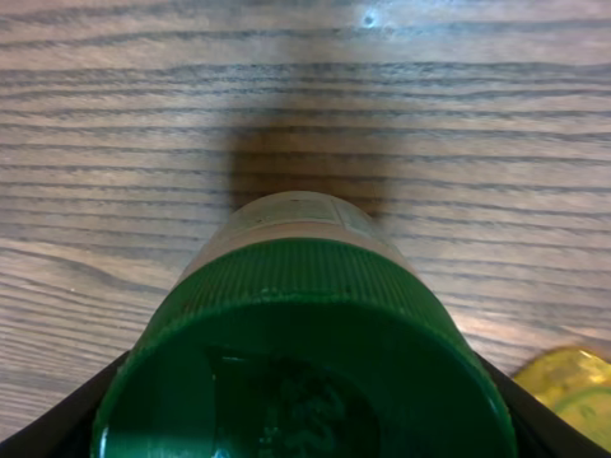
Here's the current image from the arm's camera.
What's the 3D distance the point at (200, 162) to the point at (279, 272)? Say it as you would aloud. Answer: ten centimetres
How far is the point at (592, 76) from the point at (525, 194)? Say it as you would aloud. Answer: four centimetres
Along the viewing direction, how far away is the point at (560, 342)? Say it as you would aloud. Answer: eighteen centimetres
